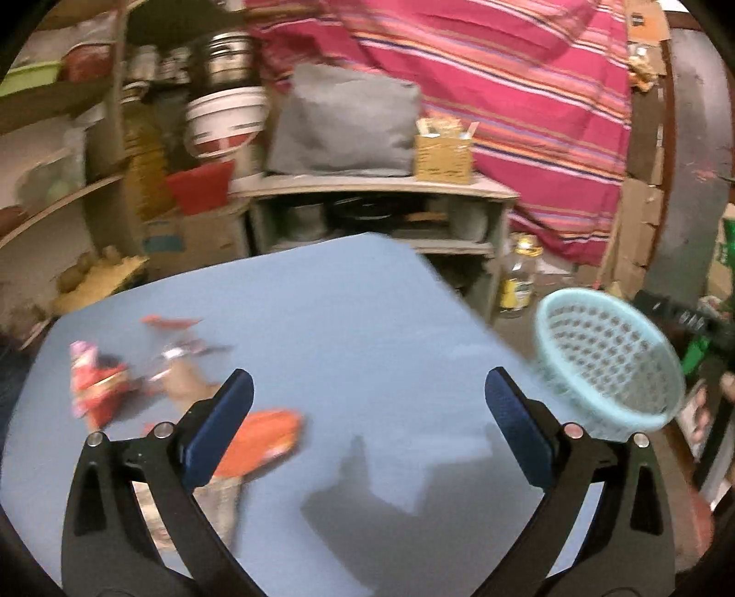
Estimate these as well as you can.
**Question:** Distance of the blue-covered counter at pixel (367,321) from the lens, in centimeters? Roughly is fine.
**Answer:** 33cm

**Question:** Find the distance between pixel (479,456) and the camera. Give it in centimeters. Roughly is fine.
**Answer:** 18cm

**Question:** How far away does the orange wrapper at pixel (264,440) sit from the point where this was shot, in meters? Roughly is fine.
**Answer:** 0.19m

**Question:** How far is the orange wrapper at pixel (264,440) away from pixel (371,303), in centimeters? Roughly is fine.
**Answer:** 22cm

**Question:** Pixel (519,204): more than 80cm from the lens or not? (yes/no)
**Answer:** Yes

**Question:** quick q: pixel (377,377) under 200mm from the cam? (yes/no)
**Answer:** No

